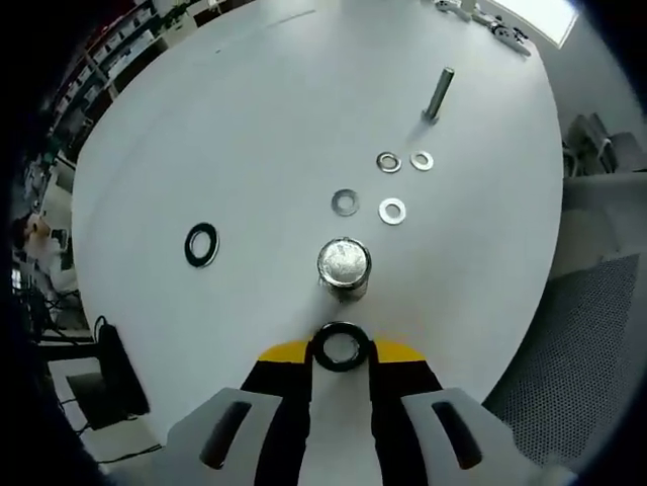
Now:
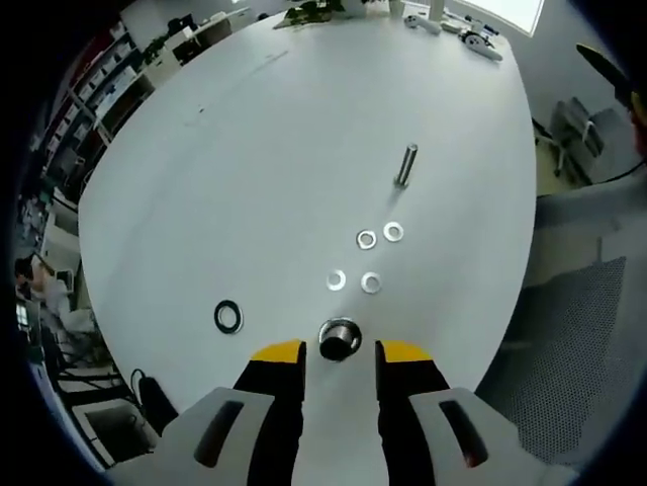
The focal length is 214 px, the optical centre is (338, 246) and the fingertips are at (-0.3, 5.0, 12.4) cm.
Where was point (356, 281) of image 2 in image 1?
[373, 207]
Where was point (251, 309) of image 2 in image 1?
[231, 235]
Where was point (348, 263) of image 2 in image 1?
[364, 185]
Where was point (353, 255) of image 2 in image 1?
[371, 177]
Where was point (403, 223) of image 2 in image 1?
[433, 153]
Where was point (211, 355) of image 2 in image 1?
[179, 296]
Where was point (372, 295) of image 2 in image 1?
[392, 226]
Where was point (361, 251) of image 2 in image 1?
[382, 174]
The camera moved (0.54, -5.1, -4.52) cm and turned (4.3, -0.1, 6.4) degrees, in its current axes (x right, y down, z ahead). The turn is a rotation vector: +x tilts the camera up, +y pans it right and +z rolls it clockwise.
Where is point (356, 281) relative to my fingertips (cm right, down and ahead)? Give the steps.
In image 1: (373, 207)
Lens distortion: small
Without the rotation = (373, 207) rotated by (-4.3, 0.1, -6.4) degrees = (369, 220)
Shift in y = 220 - 281 = -61 px
Pixels from centre = 220 - 246 = -26 px
Depth = (focal length × move down - pixels from centre × move ahead) / shift = (214 × (-5.1) - (-26) × (-4.52)) / (-61) = (-1091.4 - 117.52) / (-61) = -1208.92 / (-61) = 19.8 cm
Right of the camera = (x - centre x) × depth / focal length = (356 - 338) × 19.8 / 214 = 1.7 cm
Down from the camera = (y - centre y) × depth / focal length = (281 - 246) × 19.8 / 214 = 3.2 cm
From the fingertips = (right, down, depth) - fingertips = (1.7, 3.2, 19.8) - (-0.3, 5.0, 12.4) = (2.0, -1.8, 7.4) cm
Would closing now pinch that exact spot? no
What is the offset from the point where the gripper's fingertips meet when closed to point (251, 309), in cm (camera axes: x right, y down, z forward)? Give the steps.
In image 1: (231, 235)
Lens distortion: too large to triangulate
Depth by eye ≈ 19.2 cm
Right of the camera ≈ -8.5 cm
Down from the camera ≈ 6.2 cm
From the fingertips = (right, down, depth) - fingertips = (-8.5, 6.2, 19.2) - (-0.3, 5.0, 12.4) = (-8.2, 1.2, 6.8) cm
Would closing now pinch that exact spot? no
